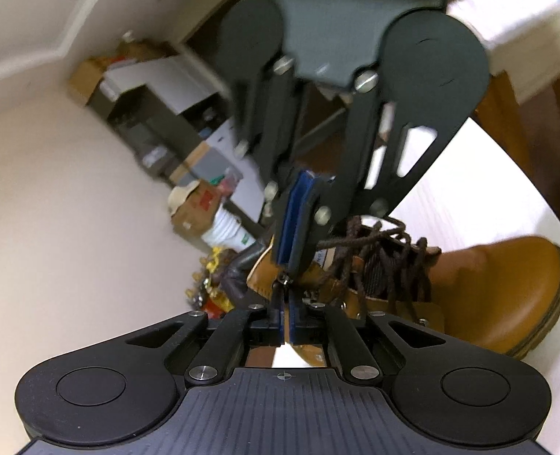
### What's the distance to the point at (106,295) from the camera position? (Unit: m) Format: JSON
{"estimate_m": 1.47}

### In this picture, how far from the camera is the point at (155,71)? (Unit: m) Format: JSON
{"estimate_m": 2.40}

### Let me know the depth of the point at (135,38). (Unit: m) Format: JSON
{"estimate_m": 2.34}

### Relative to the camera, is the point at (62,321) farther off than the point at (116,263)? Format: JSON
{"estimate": false}

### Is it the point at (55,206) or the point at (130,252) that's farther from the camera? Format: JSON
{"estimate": "point at (130,252)"}

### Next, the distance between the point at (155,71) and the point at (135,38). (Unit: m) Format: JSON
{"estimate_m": 0.67}

